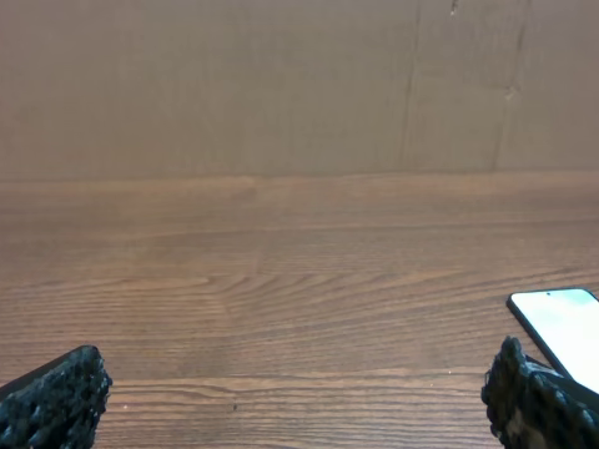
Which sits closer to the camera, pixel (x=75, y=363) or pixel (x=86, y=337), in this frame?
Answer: pixel (x=75, y=363)
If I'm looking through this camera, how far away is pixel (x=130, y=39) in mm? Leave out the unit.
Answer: 536
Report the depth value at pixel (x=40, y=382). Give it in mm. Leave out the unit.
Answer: 74
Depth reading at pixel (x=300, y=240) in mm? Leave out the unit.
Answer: 459
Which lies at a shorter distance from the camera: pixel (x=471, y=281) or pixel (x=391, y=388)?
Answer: pixel (x=391, y=388)
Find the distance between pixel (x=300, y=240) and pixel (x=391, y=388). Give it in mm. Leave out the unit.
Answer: 210
